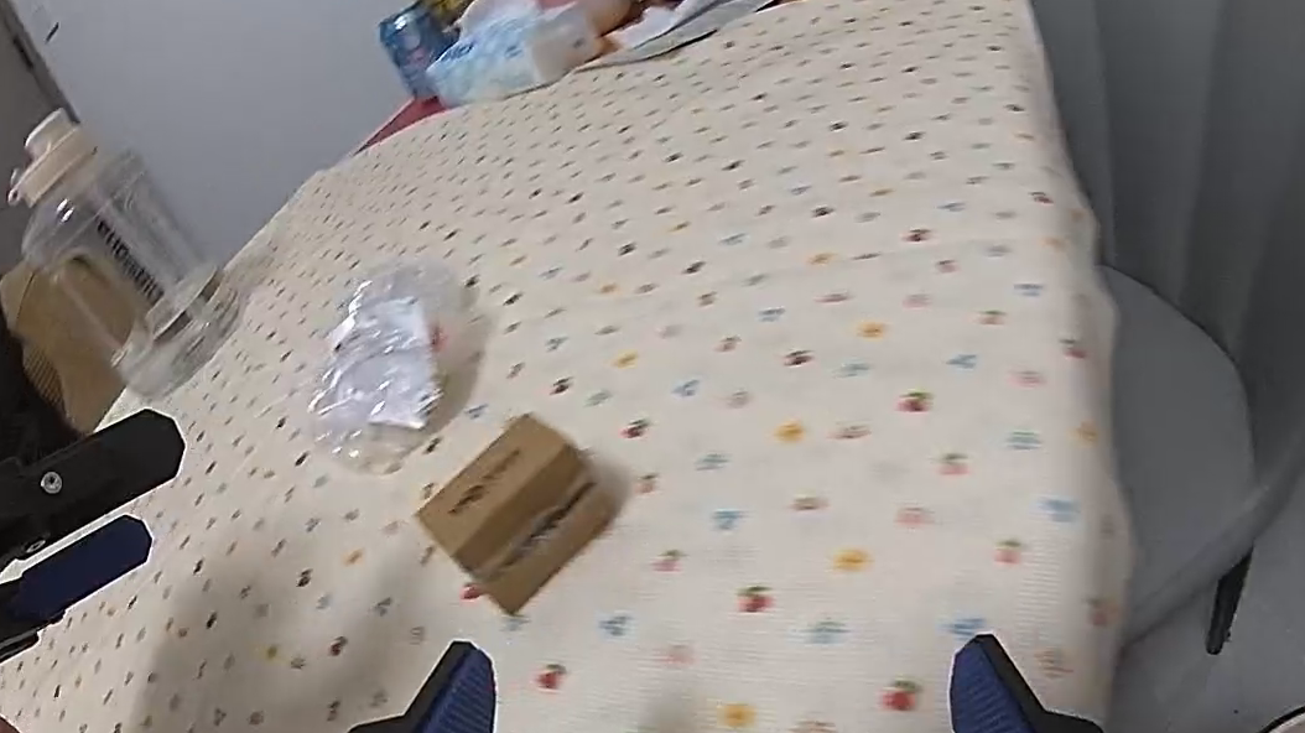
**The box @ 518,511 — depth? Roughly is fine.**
8 inches

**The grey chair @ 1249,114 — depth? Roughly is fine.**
17 inches

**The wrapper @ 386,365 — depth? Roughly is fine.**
11 inches

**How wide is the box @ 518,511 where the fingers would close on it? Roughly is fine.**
2 inches

